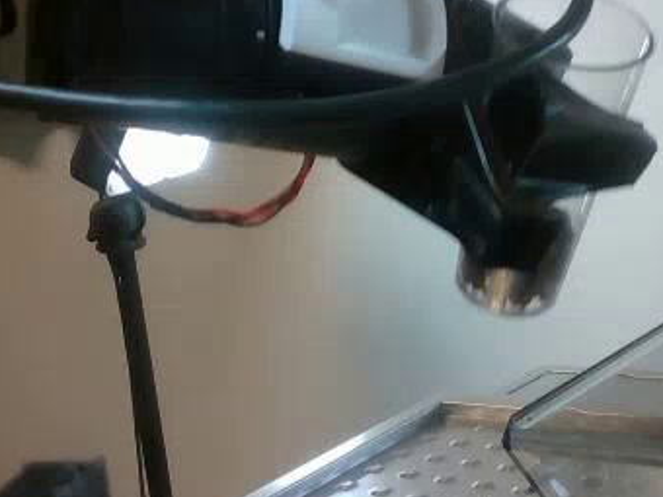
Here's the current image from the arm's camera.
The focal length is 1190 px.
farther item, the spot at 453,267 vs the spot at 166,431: The spot at 166,431
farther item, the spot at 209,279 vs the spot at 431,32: The spot at 209,279
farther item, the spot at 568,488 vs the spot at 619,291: The spot at 619,291
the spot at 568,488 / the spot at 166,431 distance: 1.6m
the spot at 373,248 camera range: 1.5m
